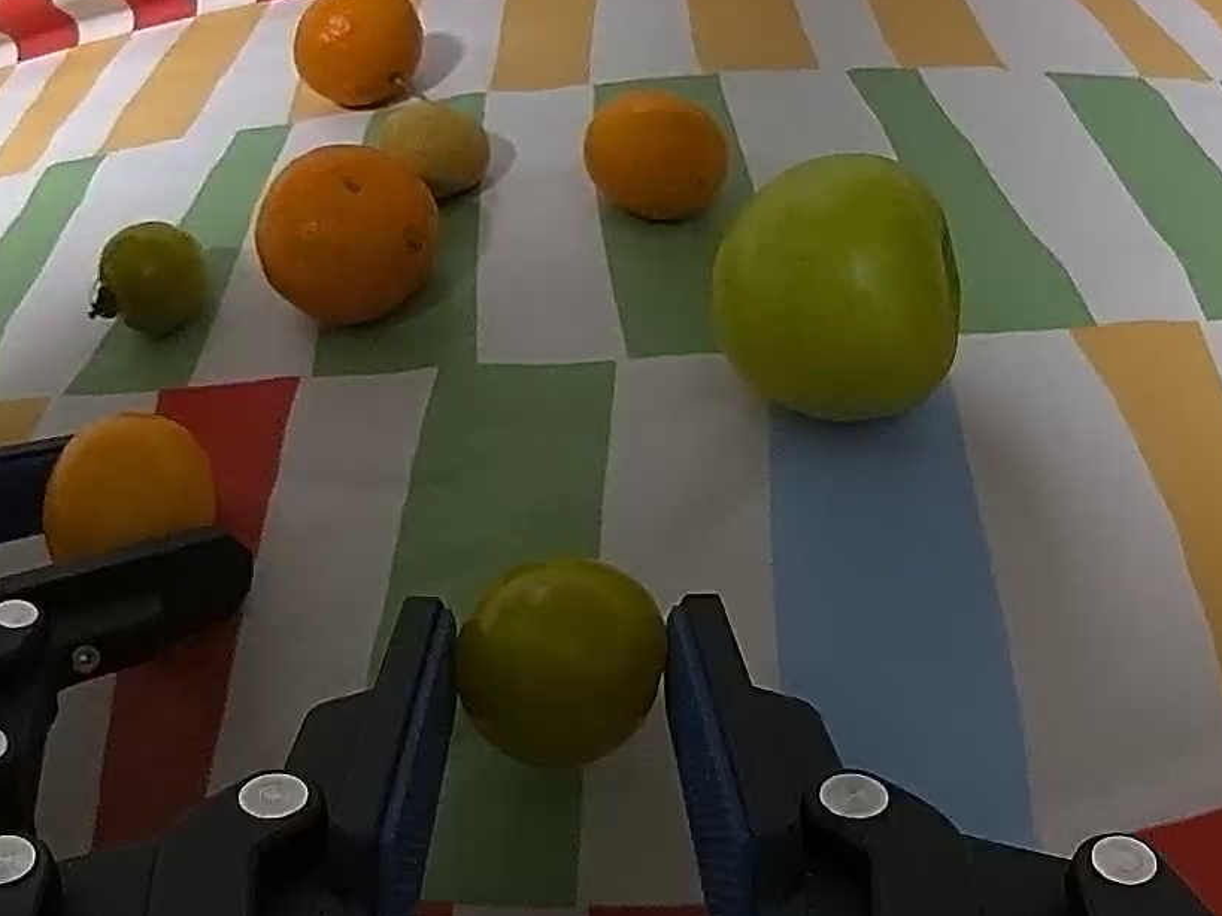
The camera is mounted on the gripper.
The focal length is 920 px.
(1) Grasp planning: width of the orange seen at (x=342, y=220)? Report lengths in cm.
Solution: 4.0 cm.
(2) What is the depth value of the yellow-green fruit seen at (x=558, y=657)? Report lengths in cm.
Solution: 11.2 cm.
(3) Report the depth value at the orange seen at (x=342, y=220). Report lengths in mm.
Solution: 190 mm.
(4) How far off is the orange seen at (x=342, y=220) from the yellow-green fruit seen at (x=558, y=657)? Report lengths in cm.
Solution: 11.3 cm.
